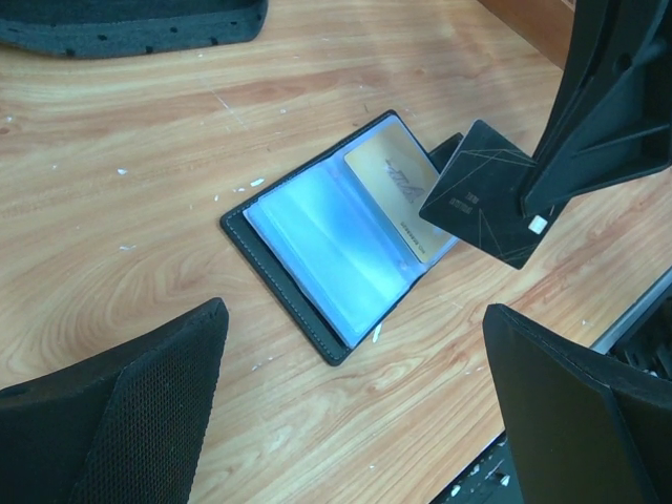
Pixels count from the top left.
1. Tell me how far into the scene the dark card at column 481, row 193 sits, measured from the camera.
22.9 cm
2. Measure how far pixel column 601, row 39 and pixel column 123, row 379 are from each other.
24.4 cm
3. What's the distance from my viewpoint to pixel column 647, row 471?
6.4 cm
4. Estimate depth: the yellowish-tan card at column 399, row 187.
29.4 cm
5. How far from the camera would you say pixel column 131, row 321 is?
21.6 cm
